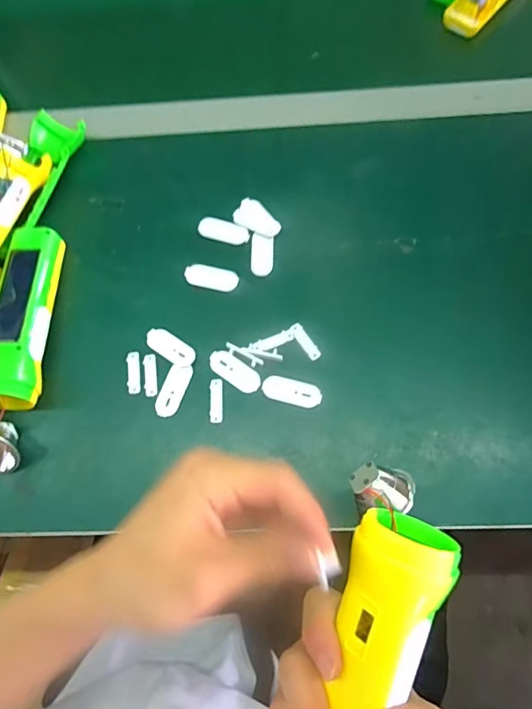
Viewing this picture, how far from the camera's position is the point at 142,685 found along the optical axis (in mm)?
383

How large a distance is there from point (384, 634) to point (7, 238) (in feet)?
1.426

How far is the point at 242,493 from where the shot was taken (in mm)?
218

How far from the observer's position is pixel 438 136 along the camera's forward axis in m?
0.460

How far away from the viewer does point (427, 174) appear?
1.472 feet

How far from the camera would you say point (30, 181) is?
1.491ft

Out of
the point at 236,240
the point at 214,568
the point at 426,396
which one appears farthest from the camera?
the point at 236,240

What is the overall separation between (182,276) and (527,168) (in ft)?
1.139

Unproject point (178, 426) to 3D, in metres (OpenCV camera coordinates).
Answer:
(-0.074, 0.061, 0.398)

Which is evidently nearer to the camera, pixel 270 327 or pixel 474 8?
pixel 270 327

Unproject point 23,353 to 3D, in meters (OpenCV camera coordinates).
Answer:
(-0.201, -0.001, 0.394)

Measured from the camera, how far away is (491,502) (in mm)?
351

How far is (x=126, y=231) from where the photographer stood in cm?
46.6

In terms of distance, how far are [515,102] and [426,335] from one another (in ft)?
0.888

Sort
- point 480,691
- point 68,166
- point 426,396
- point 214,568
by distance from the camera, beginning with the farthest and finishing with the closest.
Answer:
point 480,691 → point 68,166 → point 426,396 → point 214,568

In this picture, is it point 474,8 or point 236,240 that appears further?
point 474,8

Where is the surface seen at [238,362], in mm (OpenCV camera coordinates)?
(-24, 7, 406)

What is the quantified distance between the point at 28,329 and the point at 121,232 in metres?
0.132

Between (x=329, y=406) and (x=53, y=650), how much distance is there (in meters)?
0.244

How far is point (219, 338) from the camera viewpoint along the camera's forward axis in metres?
0.413

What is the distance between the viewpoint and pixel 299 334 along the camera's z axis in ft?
1.341

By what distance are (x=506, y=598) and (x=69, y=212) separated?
114.0 cm

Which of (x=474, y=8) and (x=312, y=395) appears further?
(x=474, y=8)
